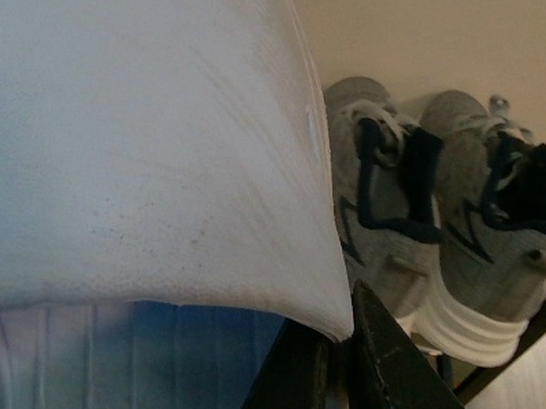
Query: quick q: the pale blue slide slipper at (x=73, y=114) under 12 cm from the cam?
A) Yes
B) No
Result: A)
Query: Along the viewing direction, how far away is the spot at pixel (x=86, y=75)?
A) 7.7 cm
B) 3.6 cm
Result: A)
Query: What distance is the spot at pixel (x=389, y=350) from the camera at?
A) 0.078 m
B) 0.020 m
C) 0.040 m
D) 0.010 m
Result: A)
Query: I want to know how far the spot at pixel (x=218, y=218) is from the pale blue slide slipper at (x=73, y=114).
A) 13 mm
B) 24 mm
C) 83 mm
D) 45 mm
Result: B)
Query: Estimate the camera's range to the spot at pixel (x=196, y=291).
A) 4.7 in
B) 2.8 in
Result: B)
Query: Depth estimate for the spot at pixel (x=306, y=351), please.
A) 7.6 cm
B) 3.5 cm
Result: A)
